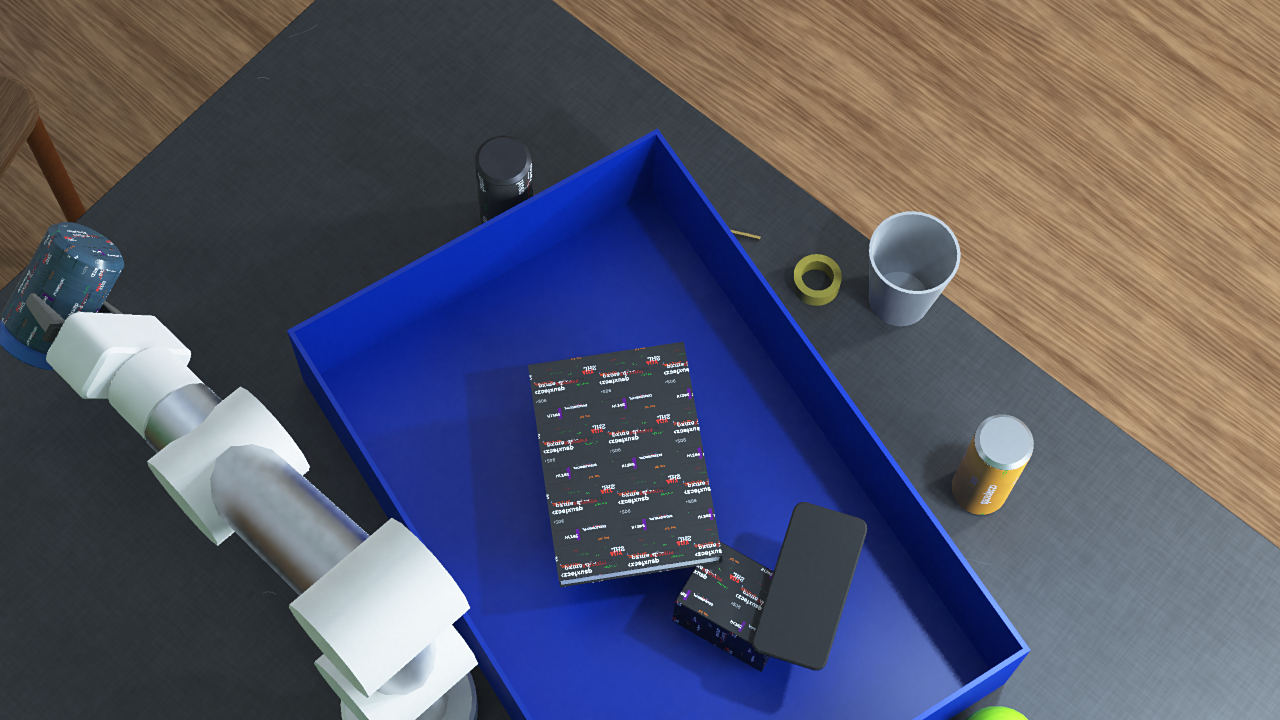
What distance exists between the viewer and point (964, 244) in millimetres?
3026

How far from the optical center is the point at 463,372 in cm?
201.1

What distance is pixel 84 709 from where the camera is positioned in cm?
187.9

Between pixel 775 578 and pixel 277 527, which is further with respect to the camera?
pixel 775 578

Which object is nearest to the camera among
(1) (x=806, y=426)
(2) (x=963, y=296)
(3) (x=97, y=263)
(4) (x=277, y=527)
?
(4) (x=277, y=527)

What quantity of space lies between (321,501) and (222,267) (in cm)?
47.9

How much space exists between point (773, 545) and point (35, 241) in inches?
58.15

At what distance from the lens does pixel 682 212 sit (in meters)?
2.04

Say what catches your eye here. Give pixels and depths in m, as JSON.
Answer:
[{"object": "can", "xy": [992, 464], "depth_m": 1.851}, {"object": "jar", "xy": [62, 283], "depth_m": 1.820}]

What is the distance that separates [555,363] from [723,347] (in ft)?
0.60

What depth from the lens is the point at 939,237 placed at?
198.8 cm

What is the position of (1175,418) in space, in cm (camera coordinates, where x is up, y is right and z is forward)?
(-8.2, 75.3, 292.9)

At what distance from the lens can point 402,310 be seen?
199.1cm

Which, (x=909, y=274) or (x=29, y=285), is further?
(x=909, y=274)

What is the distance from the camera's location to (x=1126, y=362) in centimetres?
296.0

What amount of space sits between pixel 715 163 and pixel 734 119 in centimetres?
100.1

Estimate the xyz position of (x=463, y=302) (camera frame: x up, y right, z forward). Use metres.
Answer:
(0.056, -0.173, 2.040)

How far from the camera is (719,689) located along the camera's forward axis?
1.90 meters
